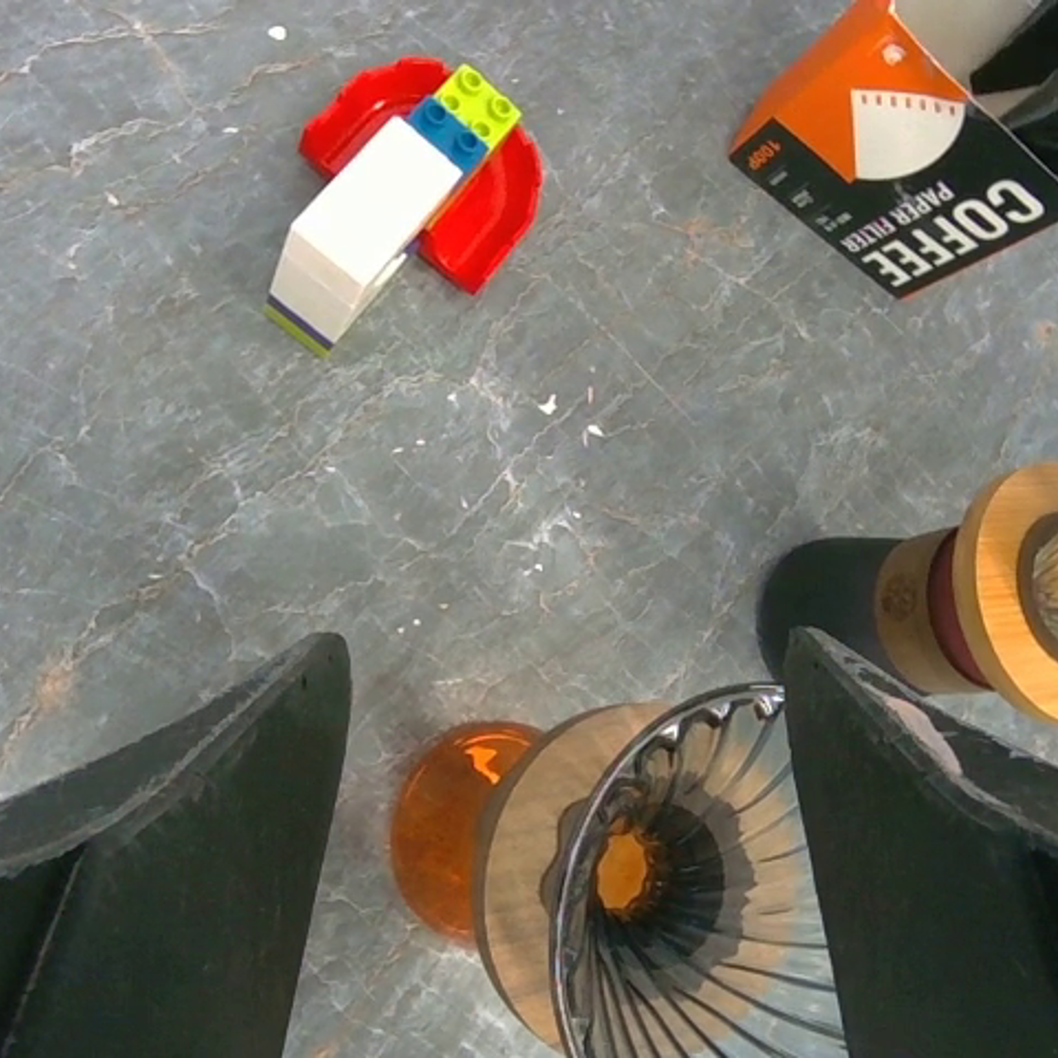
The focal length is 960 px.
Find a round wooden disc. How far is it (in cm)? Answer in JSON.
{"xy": [556, 776], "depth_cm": 26.1}
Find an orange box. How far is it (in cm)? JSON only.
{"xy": [873, 148], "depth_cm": 46.6}
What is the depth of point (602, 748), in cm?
26.8
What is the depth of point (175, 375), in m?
0.375
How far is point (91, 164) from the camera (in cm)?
37.6
